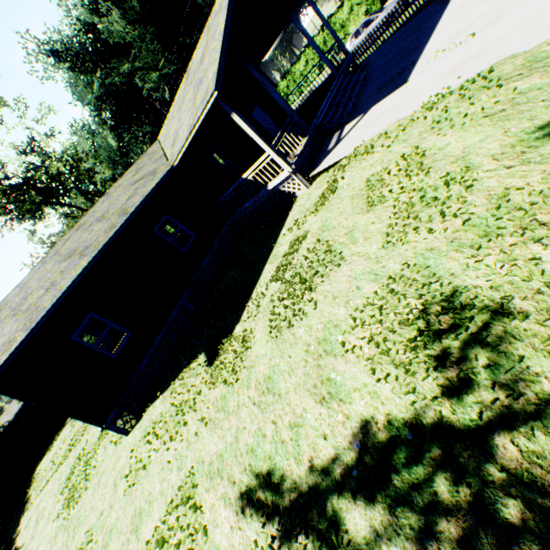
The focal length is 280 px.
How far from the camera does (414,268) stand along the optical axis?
4230 mm

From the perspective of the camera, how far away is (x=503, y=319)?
118 inches

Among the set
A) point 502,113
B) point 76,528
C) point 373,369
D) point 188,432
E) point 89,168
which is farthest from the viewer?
point 89,168

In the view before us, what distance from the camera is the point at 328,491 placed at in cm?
334

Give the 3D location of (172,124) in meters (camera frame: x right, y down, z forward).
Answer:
(-5.34, -7.84, 14.30)

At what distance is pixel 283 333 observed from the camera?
5777 mm

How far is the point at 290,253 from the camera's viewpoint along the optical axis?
25.3ft

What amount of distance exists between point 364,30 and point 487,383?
79.7ft

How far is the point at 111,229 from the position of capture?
33.0ft

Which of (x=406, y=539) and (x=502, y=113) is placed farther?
(x=502, y=113)

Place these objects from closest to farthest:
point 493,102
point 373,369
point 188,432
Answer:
point 373,369 → point 493,102 → point 188,432

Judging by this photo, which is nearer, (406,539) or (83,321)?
(406,539)

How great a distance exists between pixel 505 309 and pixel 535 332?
1.16 feet

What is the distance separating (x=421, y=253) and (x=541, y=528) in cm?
315

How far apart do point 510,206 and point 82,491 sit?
14846mm

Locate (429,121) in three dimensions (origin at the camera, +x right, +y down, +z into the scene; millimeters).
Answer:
(3539, -3519, 6309)

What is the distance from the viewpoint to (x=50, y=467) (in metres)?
17.0

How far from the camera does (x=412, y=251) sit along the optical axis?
175 inches

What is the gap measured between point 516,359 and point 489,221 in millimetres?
1972

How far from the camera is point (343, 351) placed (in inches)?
172

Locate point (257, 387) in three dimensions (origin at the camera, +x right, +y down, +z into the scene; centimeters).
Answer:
(-35, 221, 541)

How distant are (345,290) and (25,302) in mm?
11458

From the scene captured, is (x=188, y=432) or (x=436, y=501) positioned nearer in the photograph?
(x=436, y=501)
